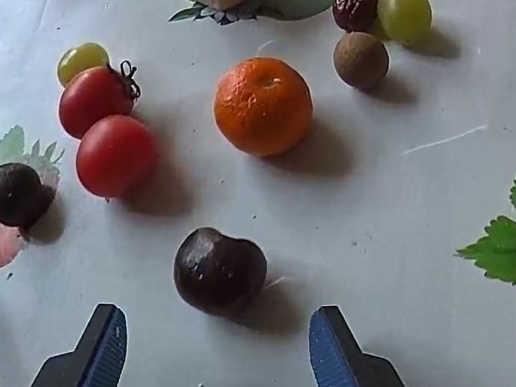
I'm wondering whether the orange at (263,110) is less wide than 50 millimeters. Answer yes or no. Yes.
